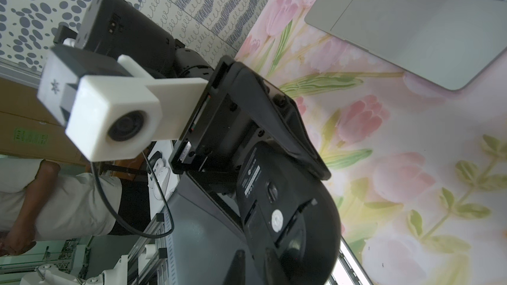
| the laptop L/R | Right |
| the laptop distance from lens | 25.4 cm |
| Aim at the laptop image vertical direction | Up |
